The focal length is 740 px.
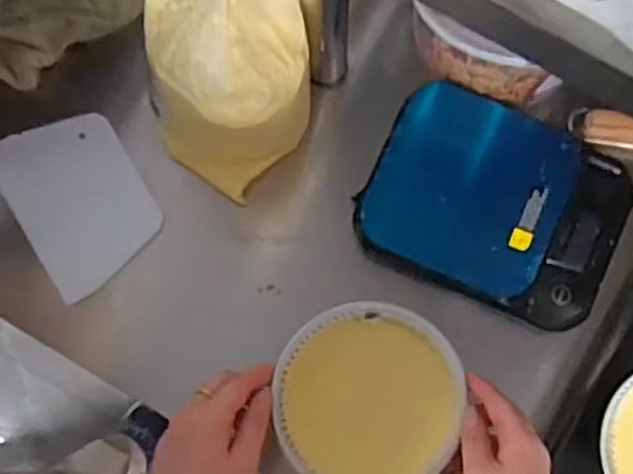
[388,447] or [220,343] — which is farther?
[220,343]

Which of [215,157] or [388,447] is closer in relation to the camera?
[388,447]

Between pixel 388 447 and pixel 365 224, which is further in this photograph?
pixel 365 224

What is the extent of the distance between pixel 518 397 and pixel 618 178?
0.197m

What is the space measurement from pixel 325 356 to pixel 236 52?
8.01 inches

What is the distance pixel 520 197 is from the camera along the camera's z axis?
1.956 feet

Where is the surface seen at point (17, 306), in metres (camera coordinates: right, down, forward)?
(-0.268, 0.065, 0.672)

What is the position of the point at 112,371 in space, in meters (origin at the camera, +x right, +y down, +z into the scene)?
(-0.194, 0.130, 0.704)

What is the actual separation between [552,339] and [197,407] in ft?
1.003

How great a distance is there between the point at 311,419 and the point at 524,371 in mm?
204

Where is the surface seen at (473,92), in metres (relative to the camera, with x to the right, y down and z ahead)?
(0.130, -0.116, 0.625)

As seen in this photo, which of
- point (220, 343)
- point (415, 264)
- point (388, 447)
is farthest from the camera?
point (220, 343)

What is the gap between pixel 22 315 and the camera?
2.207ft

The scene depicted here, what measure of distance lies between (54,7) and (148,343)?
305mm

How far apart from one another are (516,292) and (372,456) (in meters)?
0.182

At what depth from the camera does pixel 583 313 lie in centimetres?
59.3

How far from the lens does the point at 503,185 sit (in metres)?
0.600

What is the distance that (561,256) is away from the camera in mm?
595

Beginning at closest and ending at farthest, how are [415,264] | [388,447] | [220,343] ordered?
[388,447], [415,264], [220,343]

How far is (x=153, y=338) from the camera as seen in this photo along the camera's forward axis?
2.354 ft

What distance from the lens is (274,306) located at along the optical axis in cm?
72.9

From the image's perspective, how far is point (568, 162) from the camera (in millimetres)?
603

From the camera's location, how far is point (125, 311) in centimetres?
70.9
